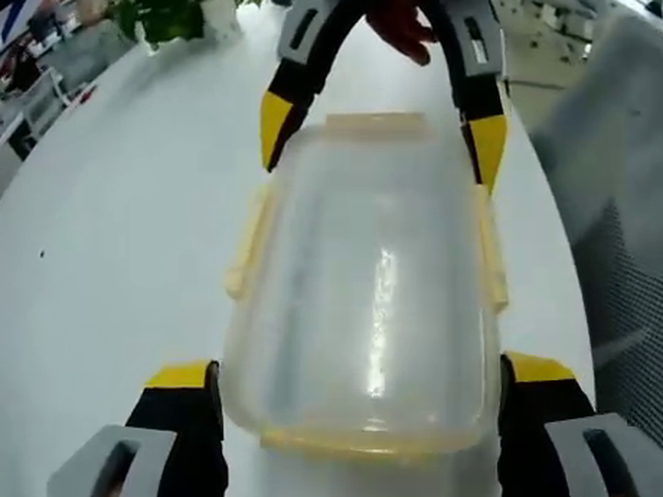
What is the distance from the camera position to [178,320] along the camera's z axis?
8.28 inches

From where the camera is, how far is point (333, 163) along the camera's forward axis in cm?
23.2

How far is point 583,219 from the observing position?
201mm

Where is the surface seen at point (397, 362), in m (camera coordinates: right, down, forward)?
(0.039, 0.070, 0.175)

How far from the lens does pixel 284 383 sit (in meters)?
0.18

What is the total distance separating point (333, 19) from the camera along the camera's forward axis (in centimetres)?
13.4

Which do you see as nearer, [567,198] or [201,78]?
[567,198]

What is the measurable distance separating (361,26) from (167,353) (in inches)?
22.88

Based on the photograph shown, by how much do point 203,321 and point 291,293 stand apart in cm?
7.1

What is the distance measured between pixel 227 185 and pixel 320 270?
0.436 feet

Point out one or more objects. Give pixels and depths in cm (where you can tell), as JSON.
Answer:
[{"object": "white table", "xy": [105, 248], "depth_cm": 26.6}, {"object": "clear plastic container", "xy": [365, 291]}]

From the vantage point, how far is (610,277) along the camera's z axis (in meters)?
0.16

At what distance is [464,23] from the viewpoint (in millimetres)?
113

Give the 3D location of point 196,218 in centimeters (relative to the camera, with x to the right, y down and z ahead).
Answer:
(-12.4, -2.5, 26.1)

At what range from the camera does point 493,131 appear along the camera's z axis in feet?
0.44

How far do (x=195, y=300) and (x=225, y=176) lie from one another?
0.421ft

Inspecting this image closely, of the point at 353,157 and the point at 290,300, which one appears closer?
the point at 290,300
